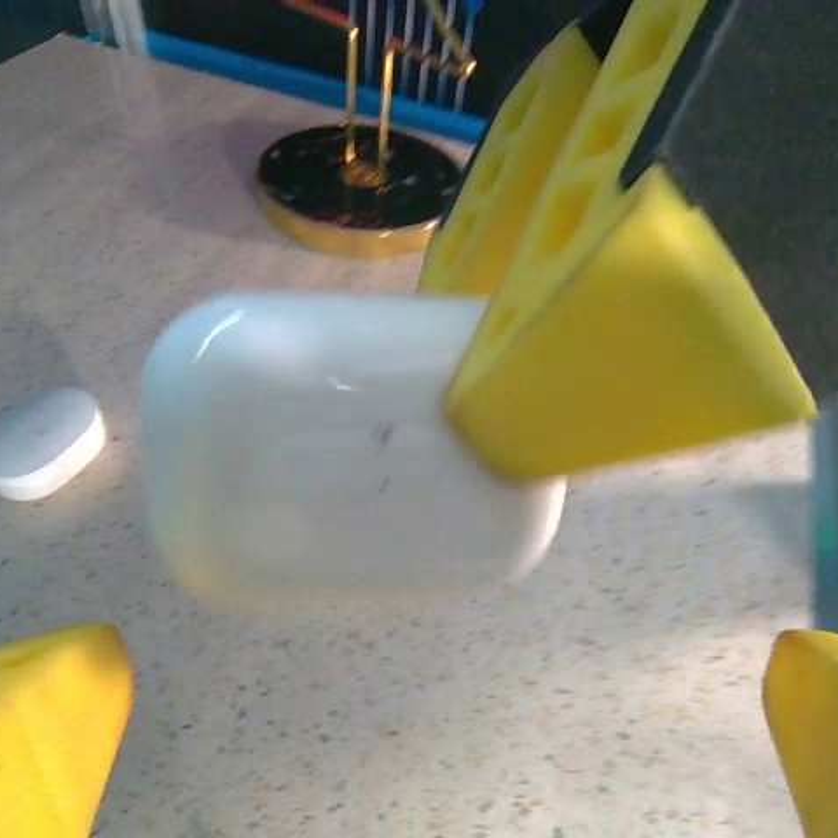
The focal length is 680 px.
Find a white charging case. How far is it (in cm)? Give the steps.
Pixel: (48, 437)
Edge pixels: (14, 407), (69, 480)
Span in pixels = sqrt((69 - 14)^2 + (480 - 407)^2) = 91 px
Real span: about 4.4 cm
Depth = focal length * real span / span in pixels = 680 * 4.4 / 91 = 32.9 cm
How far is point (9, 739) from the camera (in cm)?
7.0
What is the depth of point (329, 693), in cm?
27.9
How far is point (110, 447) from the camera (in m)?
0.35
